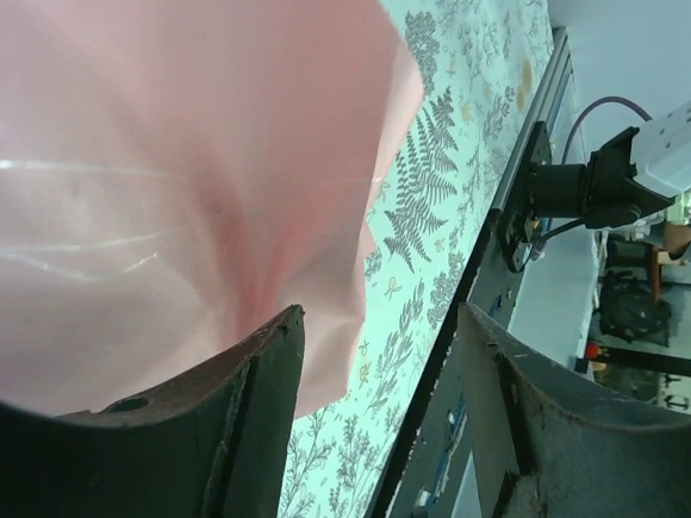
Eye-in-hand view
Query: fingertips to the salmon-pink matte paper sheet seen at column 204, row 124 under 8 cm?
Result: No
